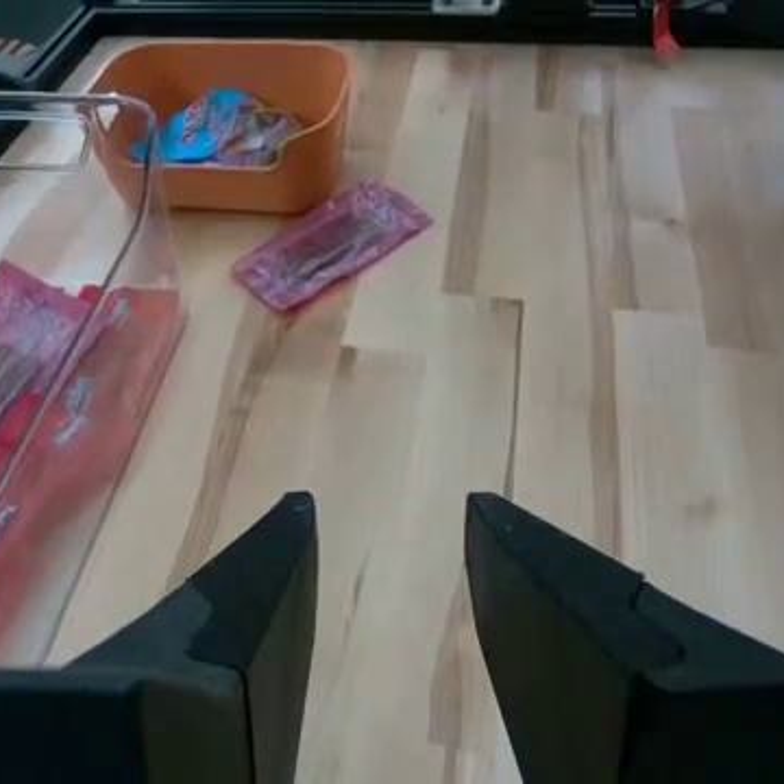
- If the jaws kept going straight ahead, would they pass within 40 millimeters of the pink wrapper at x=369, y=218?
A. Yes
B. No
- A
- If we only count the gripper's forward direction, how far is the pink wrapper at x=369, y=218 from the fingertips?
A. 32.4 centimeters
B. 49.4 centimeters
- A
